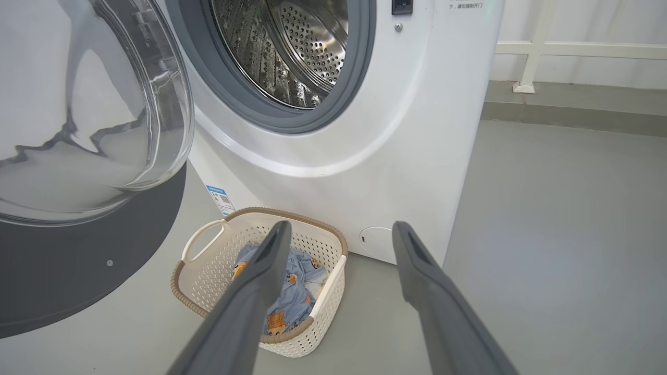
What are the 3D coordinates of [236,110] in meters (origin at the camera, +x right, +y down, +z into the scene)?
(-0.164, -0.131, 0.438)

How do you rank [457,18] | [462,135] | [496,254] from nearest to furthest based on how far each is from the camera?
[457,18]
[462,135]
[496,254]

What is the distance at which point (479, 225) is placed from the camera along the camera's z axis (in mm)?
577

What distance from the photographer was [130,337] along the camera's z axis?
0.492 m

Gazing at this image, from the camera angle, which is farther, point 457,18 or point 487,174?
point 487,174

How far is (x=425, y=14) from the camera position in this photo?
240 millimetres

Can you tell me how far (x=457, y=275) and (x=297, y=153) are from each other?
0.380 meters

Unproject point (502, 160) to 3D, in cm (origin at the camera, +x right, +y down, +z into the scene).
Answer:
(49.8, -7.7, 74.6)

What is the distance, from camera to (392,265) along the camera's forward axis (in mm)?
529

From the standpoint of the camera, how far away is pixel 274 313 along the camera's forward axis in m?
0.420

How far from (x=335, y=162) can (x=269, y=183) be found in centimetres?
16.1

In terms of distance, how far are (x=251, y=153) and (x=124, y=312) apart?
1.471 ft

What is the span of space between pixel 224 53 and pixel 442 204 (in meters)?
0.430

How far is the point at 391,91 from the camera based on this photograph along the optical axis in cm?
30.7

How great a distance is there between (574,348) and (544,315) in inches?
2.25

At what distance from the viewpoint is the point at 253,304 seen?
0.064 m

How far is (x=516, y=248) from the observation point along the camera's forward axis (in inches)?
20.49

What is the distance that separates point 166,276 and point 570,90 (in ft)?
4.491

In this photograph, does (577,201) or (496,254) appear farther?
(577,201)

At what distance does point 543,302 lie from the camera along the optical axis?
43.2 cm

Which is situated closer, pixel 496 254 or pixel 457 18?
pixel 457 18

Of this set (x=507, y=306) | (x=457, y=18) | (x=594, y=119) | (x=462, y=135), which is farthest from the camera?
(x=594, y=119)

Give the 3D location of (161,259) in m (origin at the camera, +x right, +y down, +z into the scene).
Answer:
(-0.433, 0.185, 0.643)
